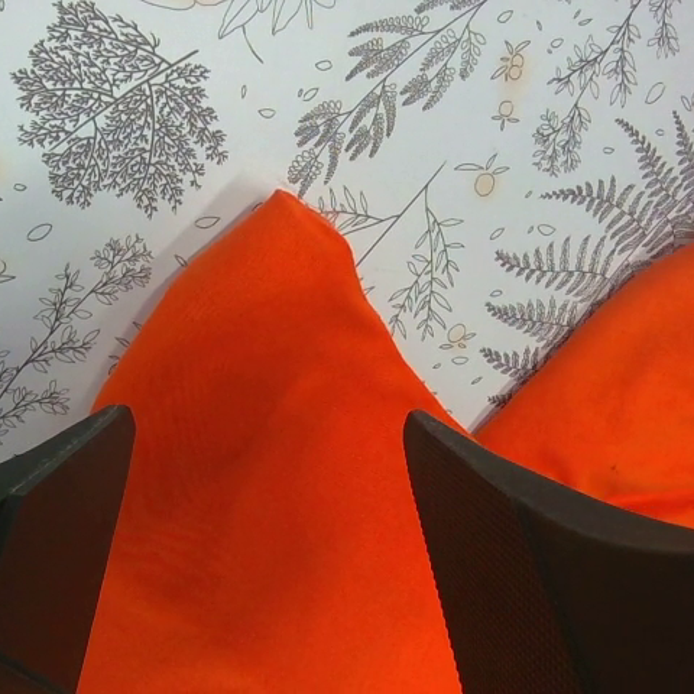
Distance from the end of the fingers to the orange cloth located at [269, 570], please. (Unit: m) ~0.078 meters
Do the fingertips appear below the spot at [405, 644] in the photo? no
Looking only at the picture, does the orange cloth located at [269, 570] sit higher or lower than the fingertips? lower
